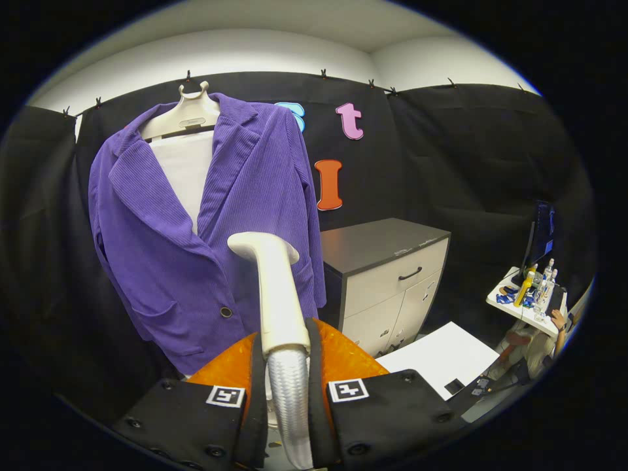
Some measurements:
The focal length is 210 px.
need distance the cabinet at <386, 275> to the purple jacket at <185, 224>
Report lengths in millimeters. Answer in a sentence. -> Measured point to point, the cabinet at <386, 275> and the purple jacket at <185, 224> are 516 millimeters apart.
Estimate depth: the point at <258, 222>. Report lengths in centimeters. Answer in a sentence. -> The distance from the camera to the point at <258, 222> is 37.2 centimeters.
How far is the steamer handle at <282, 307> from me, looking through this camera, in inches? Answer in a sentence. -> The steamer handle at <282, 307> has a depth from the camera of 4.7 inches.
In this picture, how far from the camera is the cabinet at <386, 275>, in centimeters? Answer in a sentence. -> The depth of the cabinet at <386, 275> is 57.3 centimeters.
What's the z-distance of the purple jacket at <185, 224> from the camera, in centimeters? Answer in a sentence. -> Measured from the camera, the purple jacket at <185, 224> is 30.4 centimeters away.
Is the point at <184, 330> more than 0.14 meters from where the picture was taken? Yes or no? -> Yes
